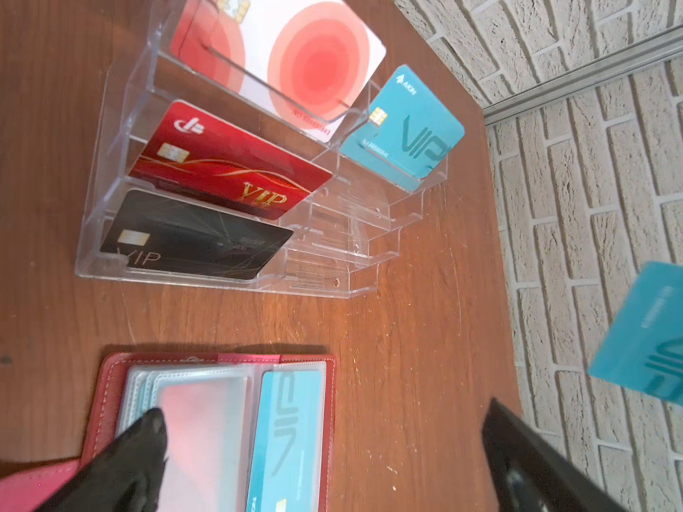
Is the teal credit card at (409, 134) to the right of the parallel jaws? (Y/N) Y
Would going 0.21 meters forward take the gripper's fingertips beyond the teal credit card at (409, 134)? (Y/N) Y
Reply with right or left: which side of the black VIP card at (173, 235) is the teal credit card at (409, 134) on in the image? right
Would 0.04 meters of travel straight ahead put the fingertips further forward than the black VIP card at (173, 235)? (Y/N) N
